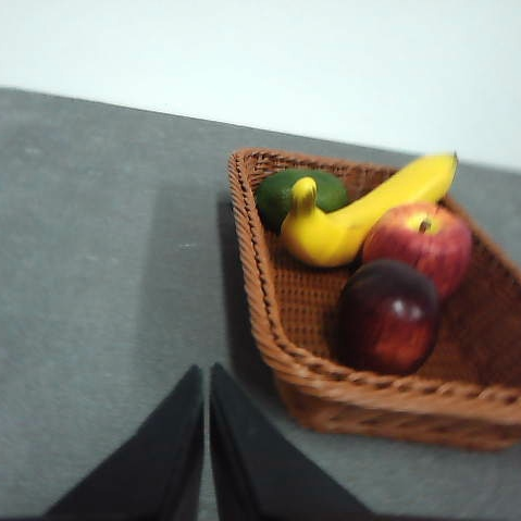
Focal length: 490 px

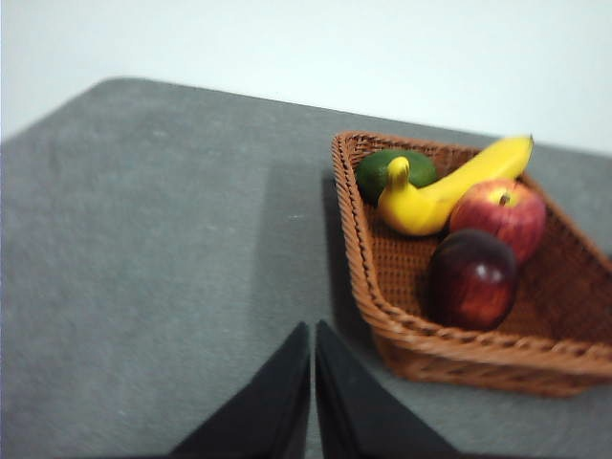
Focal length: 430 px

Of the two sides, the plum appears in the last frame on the right.
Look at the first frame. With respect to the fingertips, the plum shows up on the right side of the frame.
